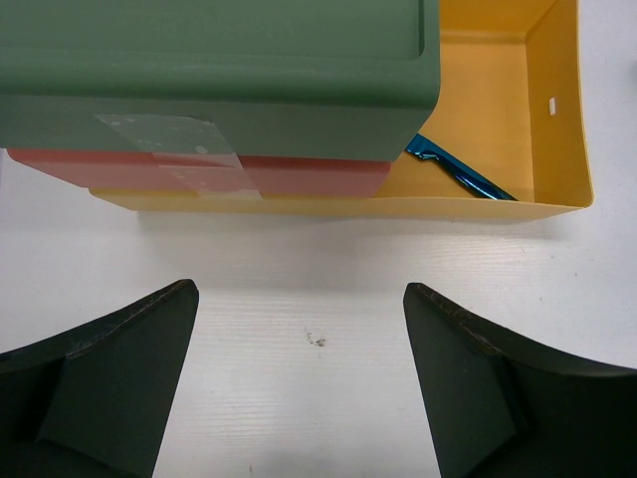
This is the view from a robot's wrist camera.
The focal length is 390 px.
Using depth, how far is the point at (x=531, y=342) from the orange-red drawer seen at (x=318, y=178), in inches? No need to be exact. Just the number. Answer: 6
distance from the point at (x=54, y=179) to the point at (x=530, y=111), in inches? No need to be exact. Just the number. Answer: 17
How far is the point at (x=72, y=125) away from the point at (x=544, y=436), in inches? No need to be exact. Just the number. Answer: 7
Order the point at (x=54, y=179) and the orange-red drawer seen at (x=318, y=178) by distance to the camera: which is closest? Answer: orange-red drawer seen at (x=318, y=178)
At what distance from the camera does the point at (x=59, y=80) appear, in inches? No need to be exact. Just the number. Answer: 5
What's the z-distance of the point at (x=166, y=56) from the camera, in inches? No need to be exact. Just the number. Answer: 5
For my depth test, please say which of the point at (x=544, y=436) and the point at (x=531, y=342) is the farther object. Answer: point at (x=531, y=342)
